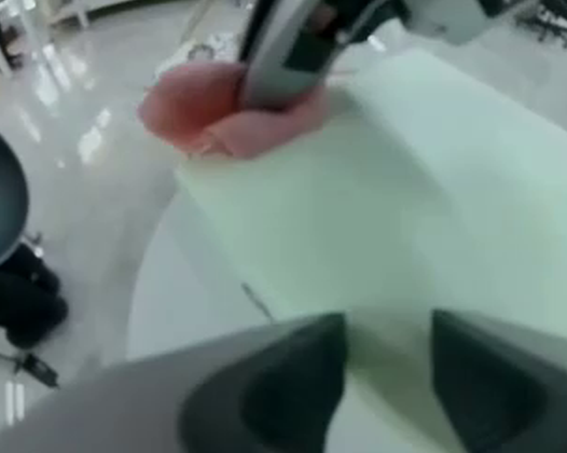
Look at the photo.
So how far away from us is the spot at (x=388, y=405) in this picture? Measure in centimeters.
About 10.1 cm from the camera.
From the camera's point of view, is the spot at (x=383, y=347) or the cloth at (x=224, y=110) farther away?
The farther one is the cloth at (x=224, y=110).
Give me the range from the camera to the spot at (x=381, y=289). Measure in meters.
0.114 m from the camera.
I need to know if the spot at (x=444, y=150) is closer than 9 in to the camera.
yes
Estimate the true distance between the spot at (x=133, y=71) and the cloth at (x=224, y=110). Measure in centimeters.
That's roughly 198.5 cm.
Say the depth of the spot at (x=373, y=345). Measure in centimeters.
It's 10.8 cm away.
